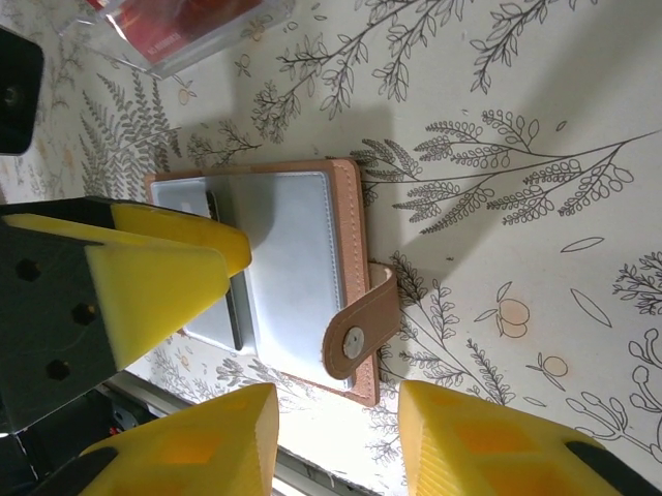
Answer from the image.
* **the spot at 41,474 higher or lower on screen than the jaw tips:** Lower.
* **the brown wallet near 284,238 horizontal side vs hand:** Left.
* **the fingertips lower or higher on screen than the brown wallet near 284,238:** Lower.
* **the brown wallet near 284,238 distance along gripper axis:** 9 cm.
